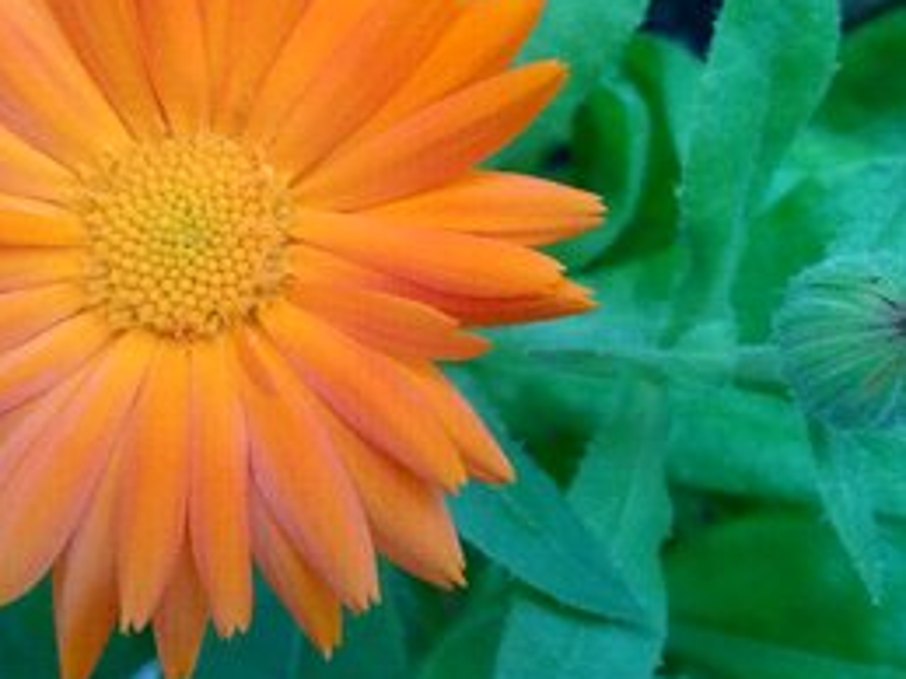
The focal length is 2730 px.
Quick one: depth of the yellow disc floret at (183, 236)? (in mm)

About 231 millimeters.

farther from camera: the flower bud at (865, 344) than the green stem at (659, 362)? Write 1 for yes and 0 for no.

0

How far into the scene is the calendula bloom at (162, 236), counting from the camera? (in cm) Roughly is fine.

About 23 centimeters.

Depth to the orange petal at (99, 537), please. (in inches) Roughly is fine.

About 8 inches.

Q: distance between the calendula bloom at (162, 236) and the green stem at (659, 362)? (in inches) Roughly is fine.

About 2 inches.

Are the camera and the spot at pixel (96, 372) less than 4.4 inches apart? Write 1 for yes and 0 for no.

0

